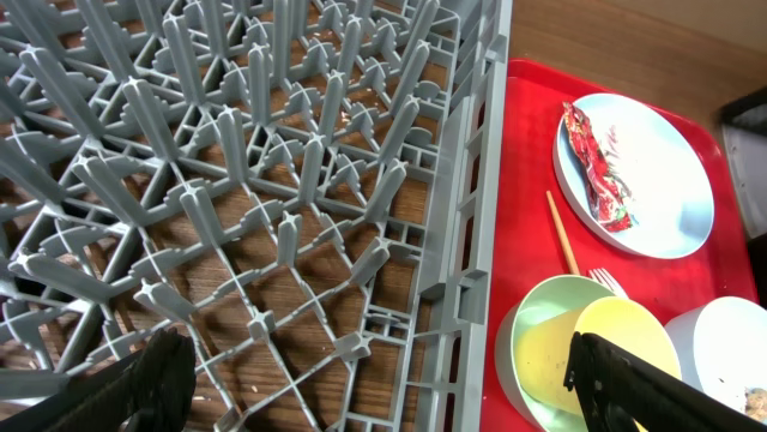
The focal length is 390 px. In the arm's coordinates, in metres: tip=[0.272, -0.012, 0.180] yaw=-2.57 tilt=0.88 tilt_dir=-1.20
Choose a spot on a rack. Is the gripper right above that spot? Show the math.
Rack: pixel (276, 180)
Where the gripper would land: (317, 370)
Offset right in the picture ~ -0.042 m
Offset up in the picture ~ 0.139 m
Picture right, in the arm's axes = (cos(yaw), sin(yaw)) = (cos(-2.57), sin(-2.57)) = (-0.841, -0.541)
Picture up, in the arm's axes = (-sin(yaw), cos(yaw)) = (0.541, -0.841)
Move = offset right * picture right + offset up * picture up = -0.042 * (-0.841, -0.541) + 0.139 * (0.541, -0.841) = (0.111, -0.094) m
Goal = tip + move = (0.272, -0.012) + (0.111, -0.094) = (0.383, -0.106) m
Distance to move = sqrt(0.111**2 + (-0.094)**2) = 0.145 m
Lined up (within 0.02 m)? 0.145 >= 0.02, so no
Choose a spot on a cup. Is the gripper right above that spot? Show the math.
Cup: pixel (641, 330)
Where the gripper would land: (317, 370)
Offset right in the picture ~ 0.199 m
Offset up in the picture ~ 0.024 m
Picture right, in the arm's axes = (cos(yaw), sin(yaw)) = (cos(-2.57), sin(-2.57)) = (-0.841, -0.541)
Picture up, in the arm's axes = (-sin(yaw), cos(yaw)) = (0.541, -0.841)
Move = offset right * picture right + offset up * picture up = 0.199 * (-0.841, -0.541) + 0.024 * (0.541, -0.841) = (-0.154, -0.128) m
Goal = tip + move = (0.272, -0.012) + (-0.154, -0.128) = (0.118, -0.140) m
Distance to move = sqrt((-0.154)**2 + (-0.128)**2) = 0.200 m
Lined up (within 0.02 m)? 0.200 >= 0.02, so no
